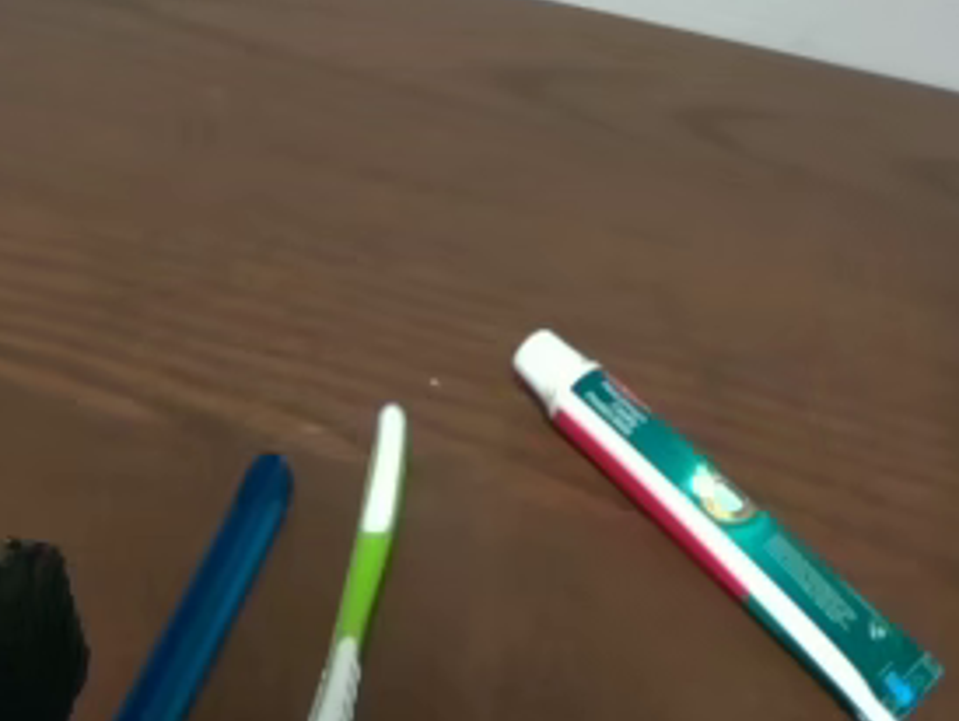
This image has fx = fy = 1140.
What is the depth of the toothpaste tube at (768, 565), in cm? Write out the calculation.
Actual size ~ 14.5 cm
Edge pixels: (532, 335), (913, 706)
Apparent size = sqrt((913 - 532)**2 + (706 - 335)**2) = 532 px
Distance = focal length * actual size / apparent size = 1140 * 14.5 / 532 = 31.1 cm
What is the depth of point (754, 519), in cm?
30.8
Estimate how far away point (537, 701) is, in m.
0.268
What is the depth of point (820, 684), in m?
0.288
